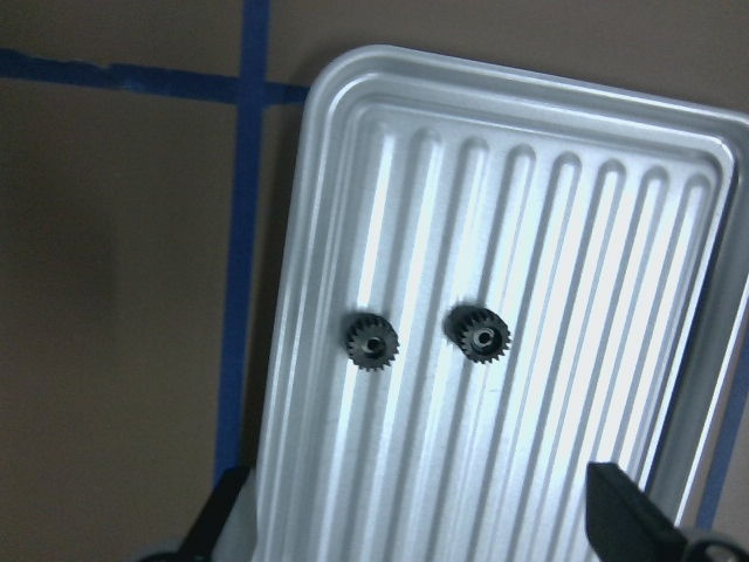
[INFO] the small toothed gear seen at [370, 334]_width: 2.1 cm.
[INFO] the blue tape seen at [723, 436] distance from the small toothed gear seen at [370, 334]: 18.5 cm.
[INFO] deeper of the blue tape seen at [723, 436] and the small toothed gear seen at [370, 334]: The blue tape.
